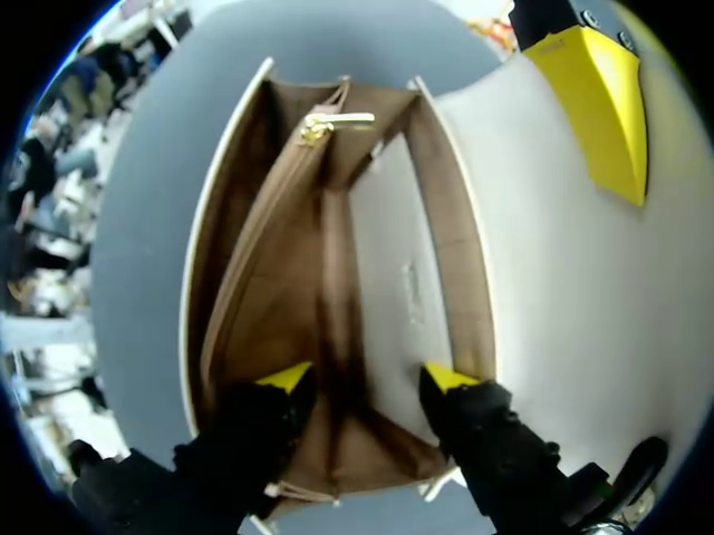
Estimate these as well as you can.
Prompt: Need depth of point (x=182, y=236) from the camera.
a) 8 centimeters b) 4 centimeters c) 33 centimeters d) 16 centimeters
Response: d

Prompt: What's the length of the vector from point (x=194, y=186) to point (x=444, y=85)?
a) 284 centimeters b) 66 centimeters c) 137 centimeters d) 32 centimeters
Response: d

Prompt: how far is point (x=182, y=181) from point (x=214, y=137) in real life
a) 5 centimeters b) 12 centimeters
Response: a

